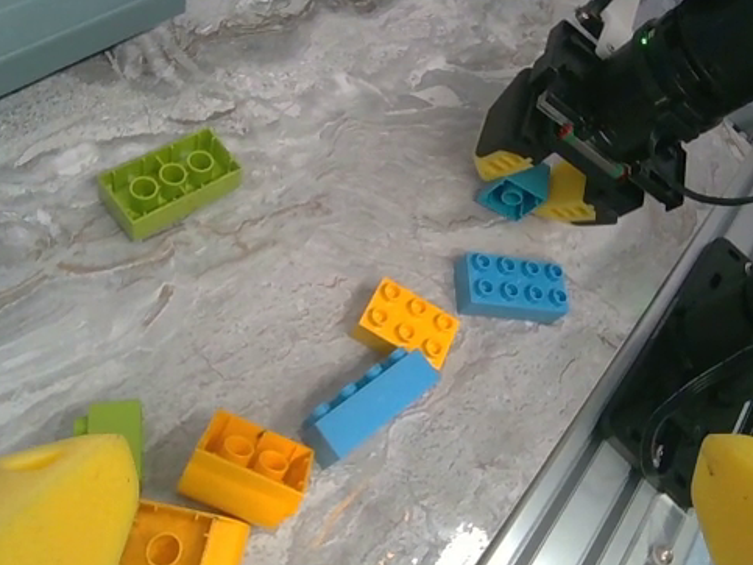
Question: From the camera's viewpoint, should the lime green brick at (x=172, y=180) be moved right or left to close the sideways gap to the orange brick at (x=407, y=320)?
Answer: Right

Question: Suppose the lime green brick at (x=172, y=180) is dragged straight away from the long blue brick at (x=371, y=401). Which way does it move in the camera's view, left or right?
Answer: Left

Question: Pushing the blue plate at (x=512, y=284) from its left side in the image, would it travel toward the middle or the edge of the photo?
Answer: The edge

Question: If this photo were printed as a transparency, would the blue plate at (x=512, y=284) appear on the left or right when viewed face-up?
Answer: Right

